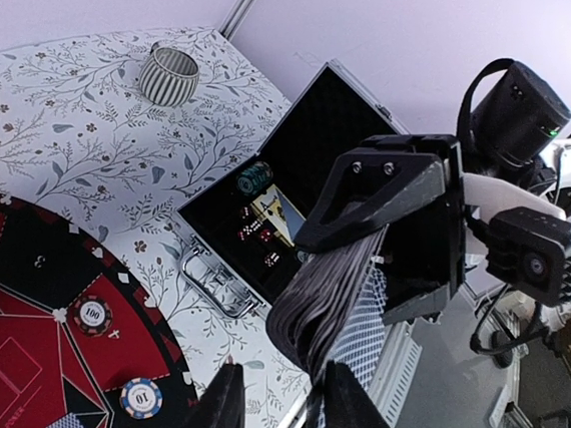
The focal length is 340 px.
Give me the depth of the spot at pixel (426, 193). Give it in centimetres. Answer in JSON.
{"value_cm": 15.5}
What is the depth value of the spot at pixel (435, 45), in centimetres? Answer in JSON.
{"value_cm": 62.9}
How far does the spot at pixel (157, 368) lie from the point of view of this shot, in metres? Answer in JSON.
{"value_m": 0.323}
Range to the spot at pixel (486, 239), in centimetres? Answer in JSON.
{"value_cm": 15.2}
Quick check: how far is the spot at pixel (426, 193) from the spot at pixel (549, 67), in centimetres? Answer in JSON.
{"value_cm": 66.6}
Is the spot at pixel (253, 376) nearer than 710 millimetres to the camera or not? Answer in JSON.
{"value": true}
